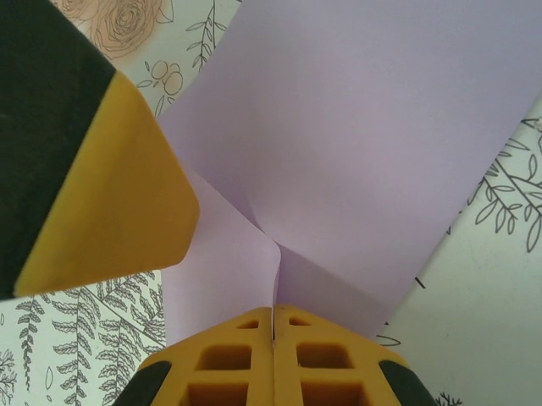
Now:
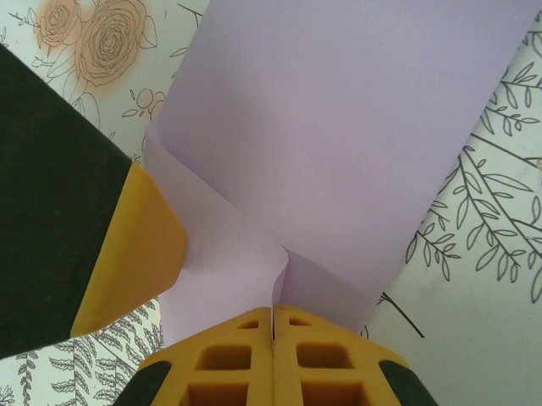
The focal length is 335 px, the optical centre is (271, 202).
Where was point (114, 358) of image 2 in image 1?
[119, 319]
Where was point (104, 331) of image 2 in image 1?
[108, 293]
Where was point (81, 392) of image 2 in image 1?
[83, 354]
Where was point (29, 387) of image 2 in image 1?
[30, 351]
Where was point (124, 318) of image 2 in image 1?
[130, 280]
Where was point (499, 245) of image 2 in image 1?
[497, 200]
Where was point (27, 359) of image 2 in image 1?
[29, 322]
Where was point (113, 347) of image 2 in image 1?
[117, 308]
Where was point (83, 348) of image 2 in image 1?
[87, 310]
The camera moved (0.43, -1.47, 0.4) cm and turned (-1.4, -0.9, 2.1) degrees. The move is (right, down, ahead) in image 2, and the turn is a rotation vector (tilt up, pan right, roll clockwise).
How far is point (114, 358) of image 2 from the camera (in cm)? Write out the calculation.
Match in image 1: (119, 319)
Lens distortion: small
With the camera's turn undone = (119, 319) rotated by (1.4, 0.9, -2.1) degrees = (131, 314)
Disparity in y = 314 - 358 = -44 px
Pixels from centre = 314 - 202 = 112 px
Depth = (focal length * move down - pixels from centre * move ahead) / disparity = (335 * (-1.47) - 112 * 0.4) / (-44) = (-492.45 - 44.8) / (-44) = -537.25 / (-44) = 12.2 cm
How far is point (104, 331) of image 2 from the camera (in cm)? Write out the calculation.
Match in image 1: (108, 293)
Lens distortion: small
With the camera's turn undone = (108, 293) rotated by (1.4, 0.9, -2.1) degrees = (119, 289)
Disparity in y = 289 - 331 = -42 px
Pixels from centre = 289 - 202 = 87 px
Depth = (focal length * move down - pixels from centre * move ahead) / disparity = (335 * (-1.47) - 87 * 0.4) / (-42) = (-492.45 - 34.8) / (-42) = -527.25 / (-42) = 12.6 cm
